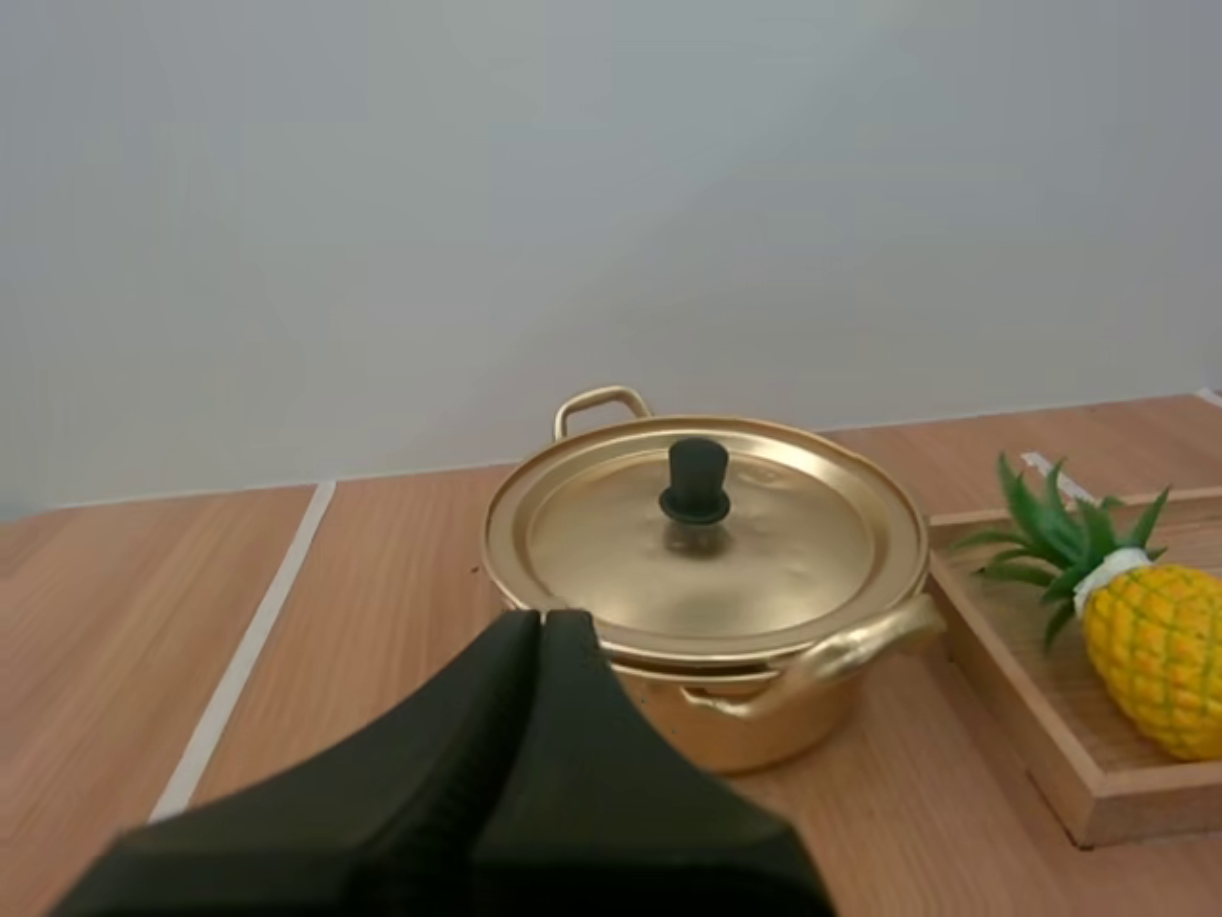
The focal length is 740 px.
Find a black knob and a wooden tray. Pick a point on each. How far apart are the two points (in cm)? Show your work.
Black knob: at (694, 501), depth ≈ 28.2 cm
Wooden tray: at (1114, 788), depth ≈ 23.2 cm
Offset in the image plane ≈ 15.5 cm
Depth offset = 28.2 − 23.2 = 5.0 cm
Total distance = √(offset in the image plane² + depth offset²) = √(15.5² + 5.0²) = 16.3 cm
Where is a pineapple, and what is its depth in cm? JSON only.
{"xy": [1152, 619], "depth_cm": 24.8}
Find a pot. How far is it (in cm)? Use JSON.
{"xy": [745, 558], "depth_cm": 26.6}
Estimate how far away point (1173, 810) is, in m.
0.23
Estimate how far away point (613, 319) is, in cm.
46.1
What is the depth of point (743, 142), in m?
0.42
